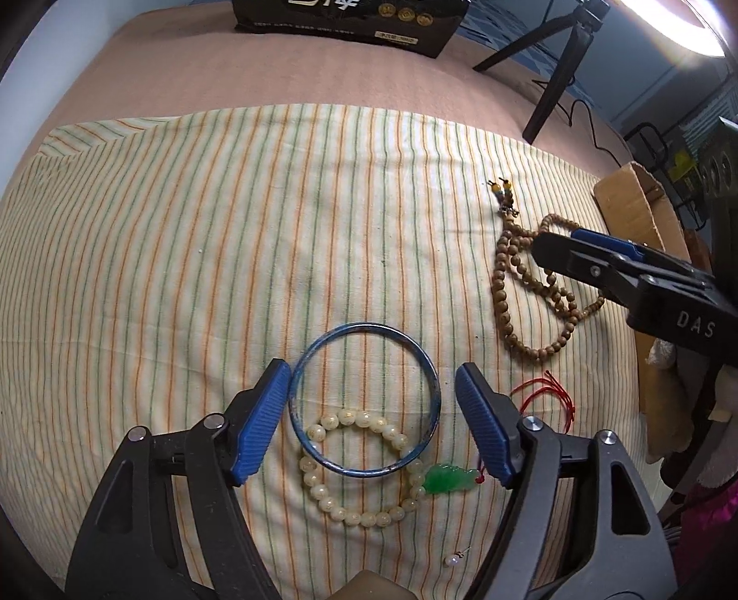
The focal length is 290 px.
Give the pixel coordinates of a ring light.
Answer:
(670, 27)

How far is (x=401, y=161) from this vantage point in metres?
0.164

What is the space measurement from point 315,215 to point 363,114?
9.2cm

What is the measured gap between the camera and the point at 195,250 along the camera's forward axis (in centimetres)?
12.0

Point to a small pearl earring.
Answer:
(452, 560)

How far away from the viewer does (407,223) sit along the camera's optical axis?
0.154 meters

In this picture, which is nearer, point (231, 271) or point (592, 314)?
point (231, 271)

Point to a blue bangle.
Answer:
[364,325]

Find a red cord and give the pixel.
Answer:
[549,393]

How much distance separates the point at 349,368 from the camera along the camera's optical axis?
127 millimetres

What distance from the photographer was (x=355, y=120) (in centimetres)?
16.4

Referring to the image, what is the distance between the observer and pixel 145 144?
122 millimetres

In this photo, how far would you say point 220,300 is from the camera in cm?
11.8

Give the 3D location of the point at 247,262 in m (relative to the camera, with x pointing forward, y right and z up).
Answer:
(0.126, -0.058, 0.017)

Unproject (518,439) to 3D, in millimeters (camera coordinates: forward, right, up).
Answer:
(68, 43, -41)

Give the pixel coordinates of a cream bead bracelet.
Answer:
(350, 516)

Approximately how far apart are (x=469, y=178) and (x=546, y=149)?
15.7cm

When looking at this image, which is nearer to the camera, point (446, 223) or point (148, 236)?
point (148, 236)

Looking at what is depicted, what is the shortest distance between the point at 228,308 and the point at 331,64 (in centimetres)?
22.1

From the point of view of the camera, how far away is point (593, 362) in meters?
0.167

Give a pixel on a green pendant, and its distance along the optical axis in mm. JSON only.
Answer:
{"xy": [450, 478], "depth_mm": 122}

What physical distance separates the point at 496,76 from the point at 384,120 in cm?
24.5

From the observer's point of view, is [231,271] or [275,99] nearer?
[231,271]
